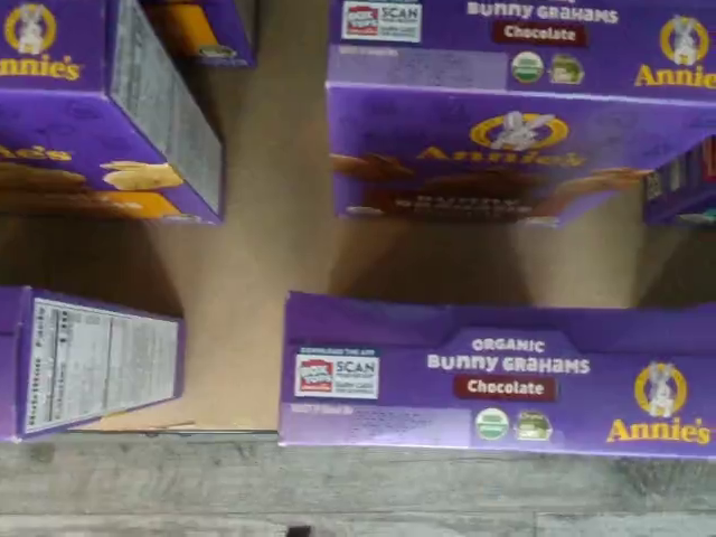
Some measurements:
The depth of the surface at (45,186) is 313 mm.
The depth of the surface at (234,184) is 409 mm.
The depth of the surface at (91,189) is 319 mm.
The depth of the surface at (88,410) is 253 mm.
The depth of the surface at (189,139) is 317 mm.
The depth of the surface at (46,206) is 358 mm.
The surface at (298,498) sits 459 mm from the camera.
